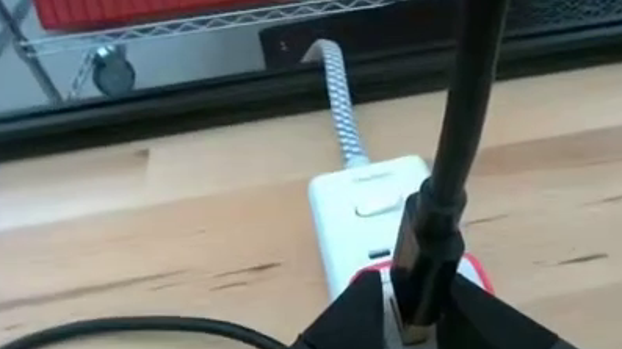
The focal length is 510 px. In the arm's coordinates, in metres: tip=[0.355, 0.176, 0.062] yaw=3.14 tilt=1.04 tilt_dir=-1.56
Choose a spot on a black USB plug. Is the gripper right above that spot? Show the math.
Black USB plug: at (422, 260)
Going straight down, the gripper lands at: (406, 299)
Error right in the picture: about 0.002 m
Error up in the picture: about -0.004 m
Picture right, in the arm's axes = (cos(yaw), sin(yaw)) = (cos(3.14), sin(3.14)) = (-1.000, 0.002)
Picture up, in the arm's axes = (-sin(yaw), cos(yaw)) = (-0.002, -1.000)
Move = error right * picture right + error up * picture up = 0.002 * (-1.000, 0.002) + (-0.004) * (-0.002, -1.000) = (-0.002, 0.004) m
New position = tip + move = (0.355, 0.176) + (-0.002, 0.004) = (0.353, 0.180) m
Length of the move = sqrt((-0.002)^2 + 0.004^2) = 0.004 m
Lined up (within 0.02 m)? 0.004 < 0.02, so yes
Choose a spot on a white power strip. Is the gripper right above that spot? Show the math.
White power strip: at (379, 215)
Going straight down, the gripper lands at: (406, 299)
Error right in the picture: about -0.005 m
Error up in the picture: about 0.047 m
Picture right, in the arm's axes = (cos(yaw), sin(yaw)) = (cos(3.14), sin(3.14)) = (-1.000, 0.002)
Picture up, in the arm's axes = (-sin(yaw), cos(yaw)) = (-0.002, -1.000)
Move = error right * picture right + error up * picture up = -0.005 * (-1.000, 0.002) + 0.047 * (-0.002, -1.000) = (0.005, -0.047) m
New position = tip + move = (0.355, 0.176) + (0.005, -0.047) = (0.360, 0.129) m
Length of the move = sqrt(0.005^2 + (-0.047)^2) = 0.047 m
Lined up (within 0.02 m)? 0.047 >= 0.02, so no
